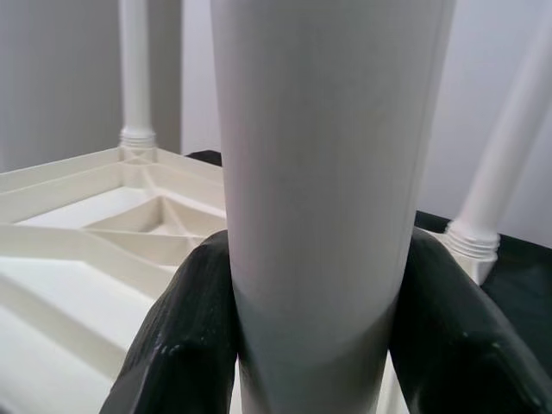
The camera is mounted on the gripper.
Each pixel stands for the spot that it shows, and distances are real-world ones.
the point at x=414, y=197 / the point at x=152, y=134 distance ... 0.404 m.
distance camera to the point at x=409, y=231 ... 0.061 m.
d_depth(the point at x=67, y=371, the point at x=291, y=375) ... 0.141 m.
measured depth of the point at x=324, y=149 ... 0.052 m.
the point at x=414, y=197 vs the point at x=152, y=134 farther ... The point at x=152, y=134.
the point at x=324, y=149–the point at x=409, y=231 distance ... 0.023 m.
